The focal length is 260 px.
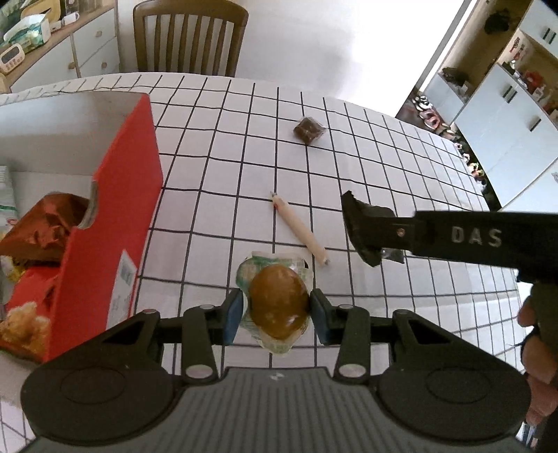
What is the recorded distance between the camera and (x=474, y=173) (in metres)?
1.661

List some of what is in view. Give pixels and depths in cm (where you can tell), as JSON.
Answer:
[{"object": "red open box", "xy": [115, 215], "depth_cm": 13.8}, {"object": "clear pack", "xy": [278, 307]}, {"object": "thin sausage stick", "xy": [300, 230], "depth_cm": 23.9}]

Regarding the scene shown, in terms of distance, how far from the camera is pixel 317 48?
79.1cm

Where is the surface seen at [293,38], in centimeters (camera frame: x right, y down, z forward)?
(6.1, -70.2, 75.6)

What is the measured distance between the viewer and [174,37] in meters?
0.688

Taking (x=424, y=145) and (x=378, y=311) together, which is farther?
(x=424, y=145)

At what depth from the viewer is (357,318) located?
0.291 ft

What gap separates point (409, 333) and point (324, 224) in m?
0.187

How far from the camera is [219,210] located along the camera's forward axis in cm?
23.5

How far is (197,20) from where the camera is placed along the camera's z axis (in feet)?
2.087

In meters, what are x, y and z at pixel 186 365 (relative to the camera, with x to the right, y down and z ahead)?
(-0.024, 0.036, 0.060)

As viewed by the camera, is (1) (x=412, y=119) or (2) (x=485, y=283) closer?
(2) (x=485, y=283)

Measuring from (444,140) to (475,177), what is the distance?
1.822 metres

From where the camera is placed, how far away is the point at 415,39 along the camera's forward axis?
69.8 centimetres

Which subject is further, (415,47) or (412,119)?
(412,119)

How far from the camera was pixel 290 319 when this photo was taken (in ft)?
0.393

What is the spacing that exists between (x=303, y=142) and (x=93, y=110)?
0.235 m

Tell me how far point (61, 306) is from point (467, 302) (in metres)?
0.375
